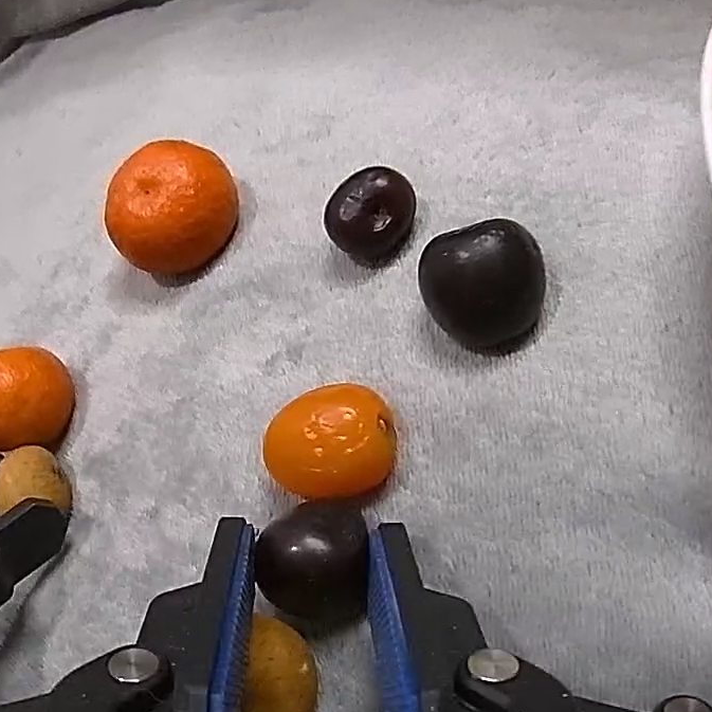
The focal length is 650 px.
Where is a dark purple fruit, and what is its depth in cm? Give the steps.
Location: (484, 273)
Endpoints: (467, 227), (504, 346)
Size in the image = √((504 − 467)² + (346 − 227)²) = 125 px
Actual size ≈ 2.5 cm
Depth = focal length × actual size / size in the image = 650 × 2.5 / 125 = 13.0 cm
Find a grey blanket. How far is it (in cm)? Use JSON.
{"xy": [642, 517], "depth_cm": 10.4}
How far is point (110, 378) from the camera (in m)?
0.191
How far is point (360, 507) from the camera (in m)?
0.133
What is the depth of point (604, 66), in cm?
15.0
